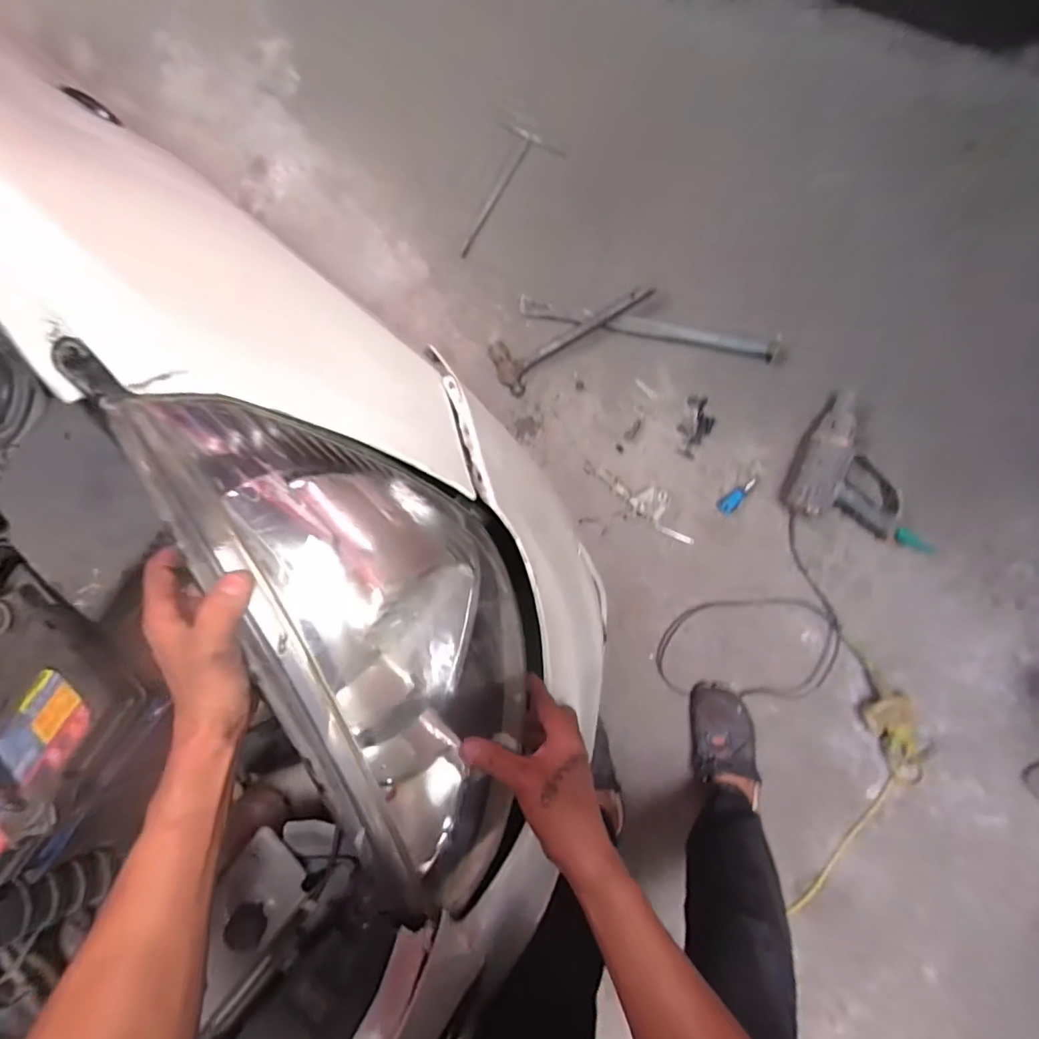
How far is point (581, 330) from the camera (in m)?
1.08
